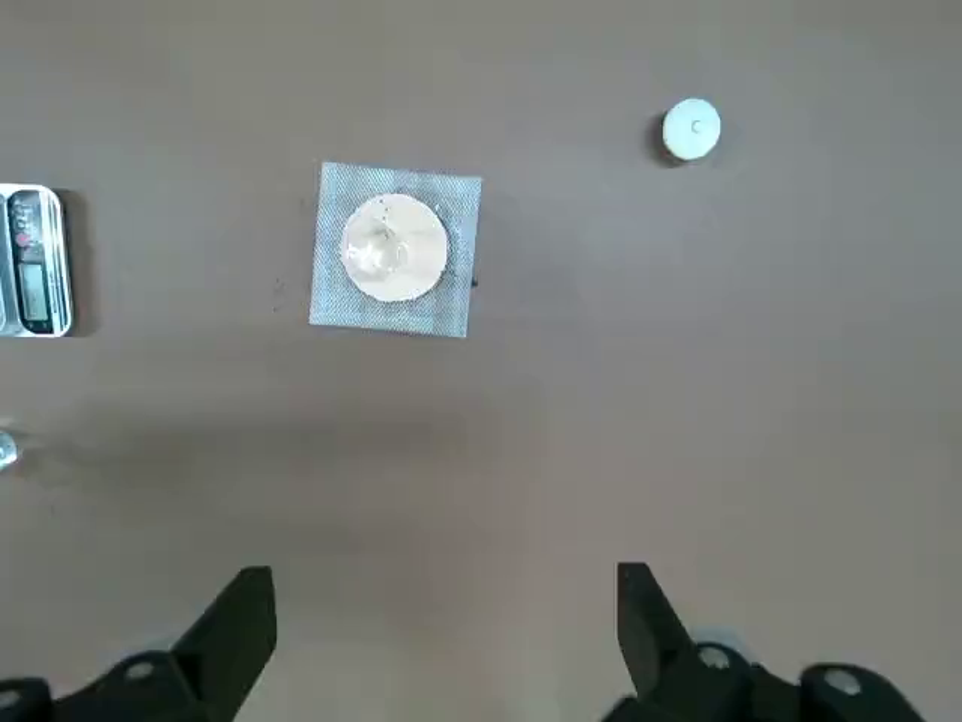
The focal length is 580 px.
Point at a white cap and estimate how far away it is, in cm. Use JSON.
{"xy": [693, 124], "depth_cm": 51.9}
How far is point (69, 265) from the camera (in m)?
0.590
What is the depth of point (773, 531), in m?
0.620
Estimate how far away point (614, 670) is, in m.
0.652
